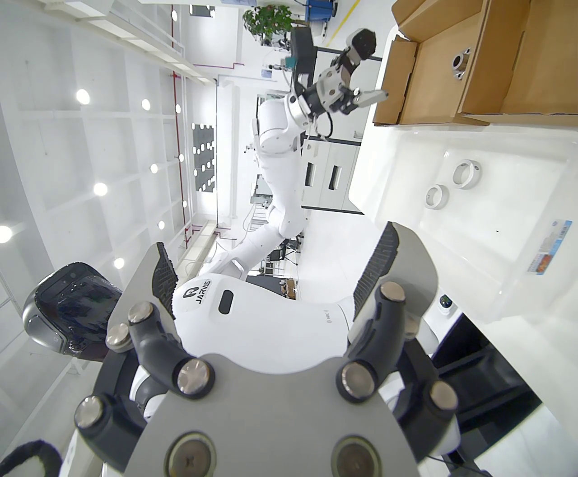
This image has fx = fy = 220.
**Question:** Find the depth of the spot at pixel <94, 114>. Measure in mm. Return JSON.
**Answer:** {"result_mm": 3573}

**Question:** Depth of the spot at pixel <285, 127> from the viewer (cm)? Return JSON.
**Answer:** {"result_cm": 46.3}

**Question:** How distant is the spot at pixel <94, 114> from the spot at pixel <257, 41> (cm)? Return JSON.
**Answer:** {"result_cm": 406.3}

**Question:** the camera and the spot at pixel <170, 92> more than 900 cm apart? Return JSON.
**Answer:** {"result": false}

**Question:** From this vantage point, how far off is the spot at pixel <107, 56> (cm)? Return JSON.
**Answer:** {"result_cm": 366.2}

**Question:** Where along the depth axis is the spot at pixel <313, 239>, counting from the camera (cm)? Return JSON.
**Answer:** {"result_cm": 448.7}

